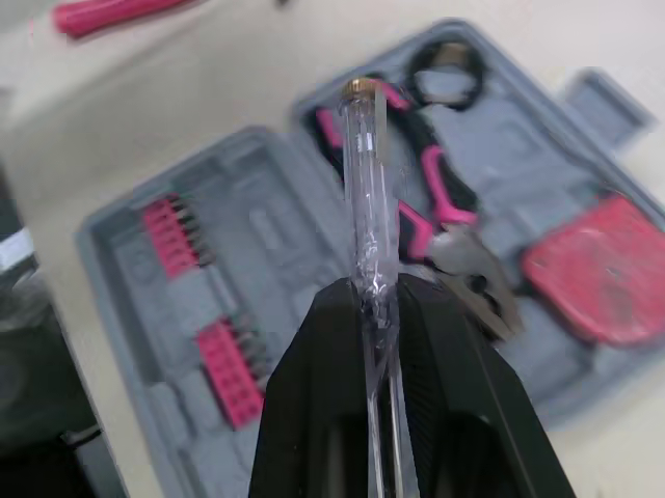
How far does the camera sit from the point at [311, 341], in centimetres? Roughly 7 centimetres.
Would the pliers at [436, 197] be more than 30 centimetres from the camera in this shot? Nope.
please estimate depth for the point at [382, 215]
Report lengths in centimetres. Roughly 10 centimetres.
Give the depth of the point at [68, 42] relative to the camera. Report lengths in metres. Roughly 0.30 metres.
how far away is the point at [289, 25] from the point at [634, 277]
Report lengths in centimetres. Roughly 25 centimetres.
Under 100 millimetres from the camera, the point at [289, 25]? Nope.
